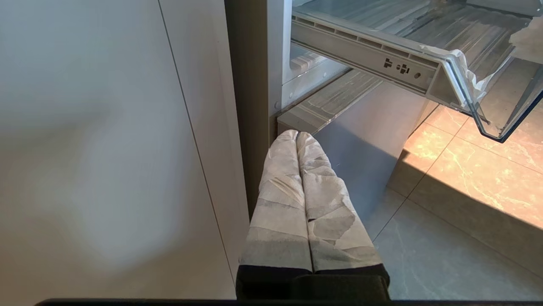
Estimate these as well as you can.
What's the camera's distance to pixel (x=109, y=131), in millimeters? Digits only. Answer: 251
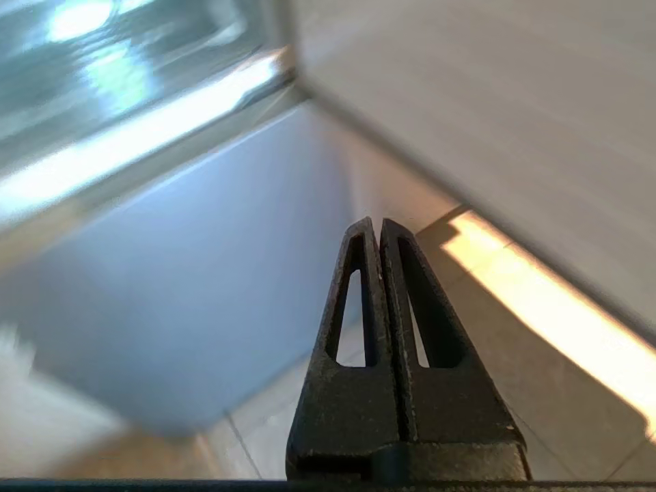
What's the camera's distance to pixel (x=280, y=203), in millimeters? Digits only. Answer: 773
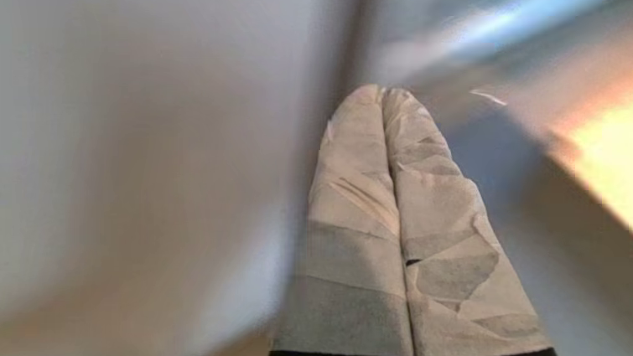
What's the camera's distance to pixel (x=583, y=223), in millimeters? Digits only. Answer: 1558
